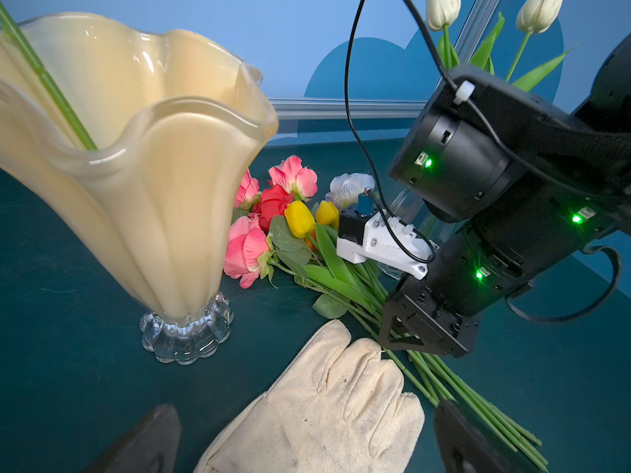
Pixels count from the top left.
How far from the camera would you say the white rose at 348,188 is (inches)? Close to 16.5in.
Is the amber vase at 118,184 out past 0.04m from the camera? yes
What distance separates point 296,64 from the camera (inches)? Point 296,64 sits about 20.8in away.
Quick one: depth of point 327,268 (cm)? 31.7cm.
